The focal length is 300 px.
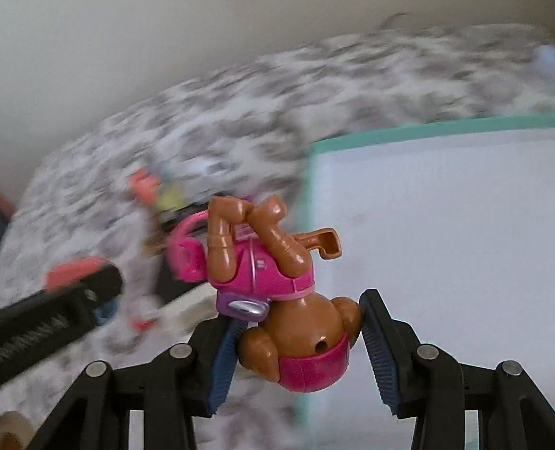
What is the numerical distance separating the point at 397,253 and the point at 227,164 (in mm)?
202

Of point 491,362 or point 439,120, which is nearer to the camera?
point 491,362

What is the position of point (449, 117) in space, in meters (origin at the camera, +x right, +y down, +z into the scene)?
(0.165, -0.104, 0.237)

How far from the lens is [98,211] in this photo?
37.6cm

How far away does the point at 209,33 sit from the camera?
425 mm

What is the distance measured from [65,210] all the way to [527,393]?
602 mm

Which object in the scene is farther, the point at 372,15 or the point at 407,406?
the point at 372,15

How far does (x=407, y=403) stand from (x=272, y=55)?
472mm

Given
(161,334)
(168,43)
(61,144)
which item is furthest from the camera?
(61,144)

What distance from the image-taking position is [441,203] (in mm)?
201

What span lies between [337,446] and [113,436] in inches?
6.03

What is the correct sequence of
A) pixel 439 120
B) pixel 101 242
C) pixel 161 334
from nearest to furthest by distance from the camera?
pixel 161 334, pixel 439 120, pixel 101 242

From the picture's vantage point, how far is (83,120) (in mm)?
607

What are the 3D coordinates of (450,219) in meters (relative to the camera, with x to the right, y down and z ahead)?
(0.127, -0.003, 0.192)

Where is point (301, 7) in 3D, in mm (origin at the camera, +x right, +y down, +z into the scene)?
(31, -341, 373)

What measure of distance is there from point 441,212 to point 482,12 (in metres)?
0.409

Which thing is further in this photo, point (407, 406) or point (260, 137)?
point (260, 137)

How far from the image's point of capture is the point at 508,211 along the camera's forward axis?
174 mm

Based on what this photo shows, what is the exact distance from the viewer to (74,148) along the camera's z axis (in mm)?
582

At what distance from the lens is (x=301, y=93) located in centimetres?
32.9

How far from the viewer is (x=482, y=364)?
137mm

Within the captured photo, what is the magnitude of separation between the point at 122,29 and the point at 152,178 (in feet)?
1.182

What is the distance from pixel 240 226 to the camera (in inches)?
3.64
